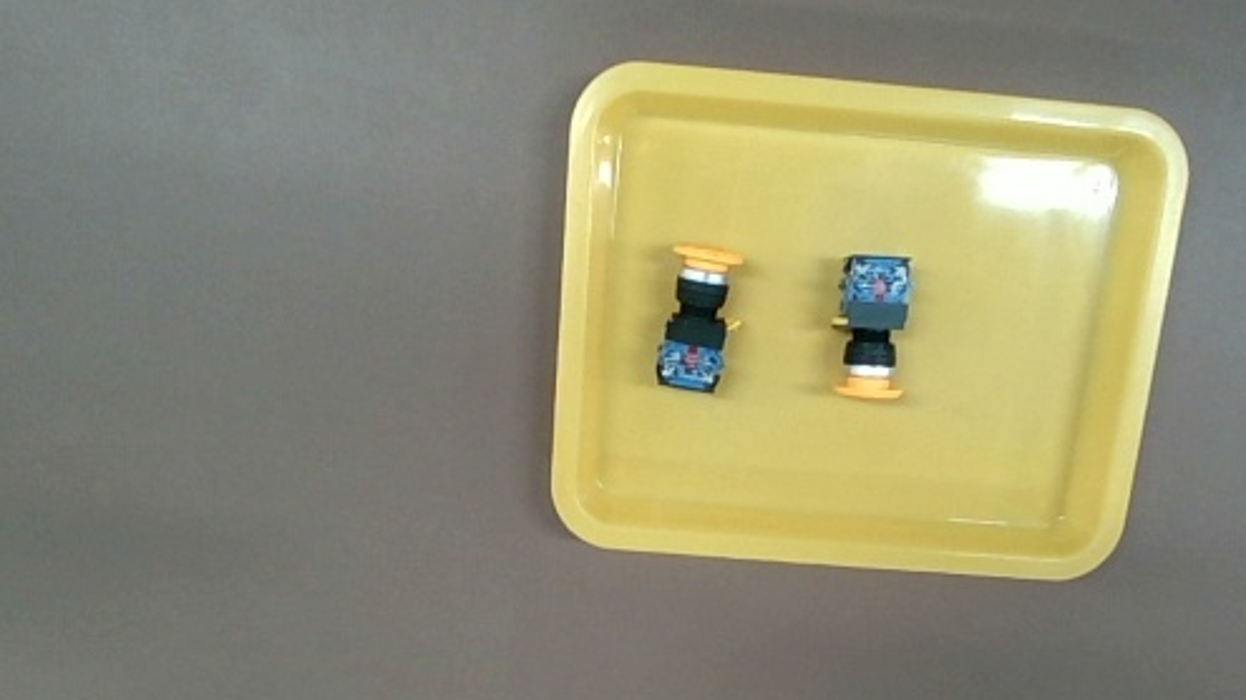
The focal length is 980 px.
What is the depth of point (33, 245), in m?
0.544
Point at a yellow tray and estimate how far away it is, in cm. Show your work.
Position in the image: (1008, 474)
Edge pixels: (563, 301), (1156, 346)
Size in pixels = √((1156 − 563)² + (346 − 301)²) = 595 px
Actual size ≈ 33.4 cm
Distance = focal length × actual size / size in pixels = 980 × 33.4 / 595 = 55.0 cm
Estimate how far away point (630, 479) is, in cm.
58.2
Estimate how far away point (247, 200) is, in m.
0.542
